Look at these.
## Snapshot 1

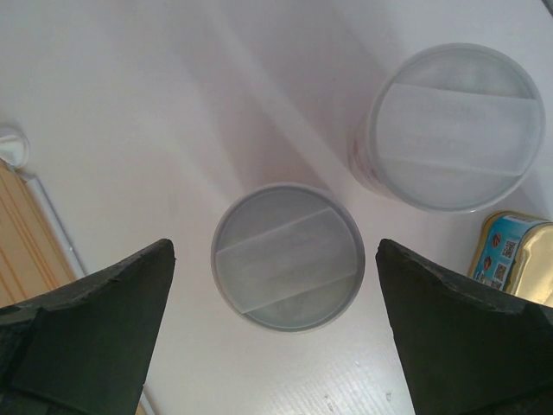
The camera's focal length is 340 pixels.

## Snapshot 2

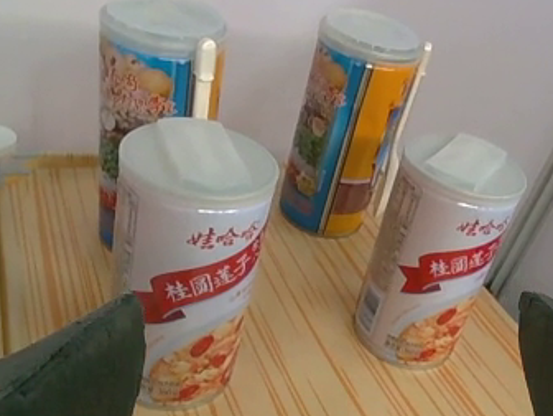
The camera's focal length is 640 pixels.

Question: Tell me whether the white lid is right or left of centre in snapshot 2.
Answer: right

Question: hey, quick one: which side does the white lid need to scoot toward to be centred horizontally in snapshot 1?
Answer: left

